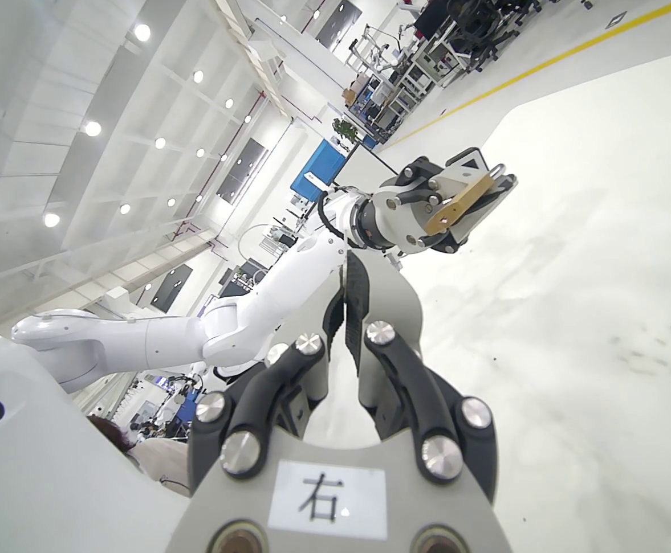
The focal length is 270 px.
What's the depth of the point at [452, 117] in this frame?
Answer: Looking through the camera, the point at [452, 117] is about 340 centimeters away.
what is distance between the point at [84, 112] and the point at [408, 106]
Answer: In the real scene, the point at [84, 112] and the point at [408, 106] are separated by 544 centimeters, point to point.
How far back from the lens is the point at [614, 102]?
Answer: Measured from the camera, the point at [614, 102] is 33 centimeters away.
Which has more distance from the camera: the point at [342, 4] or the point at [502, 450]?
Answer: Given the point at [502, 450] and the point at [342, 4], the farther one from the lens is the point at [342, 4].
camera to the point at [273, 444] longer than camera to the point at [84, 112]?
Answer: No
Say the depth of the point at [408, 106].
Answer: The point at [408, 106] is at a depth of 550 centimeters.
